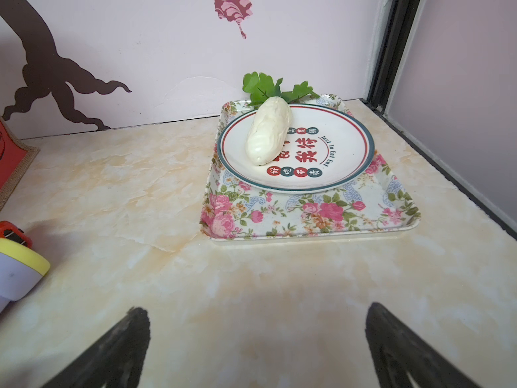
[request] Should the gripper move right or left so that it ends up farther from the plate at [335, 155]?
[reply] left
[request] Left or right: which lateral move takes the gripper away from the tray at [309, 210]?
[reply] left
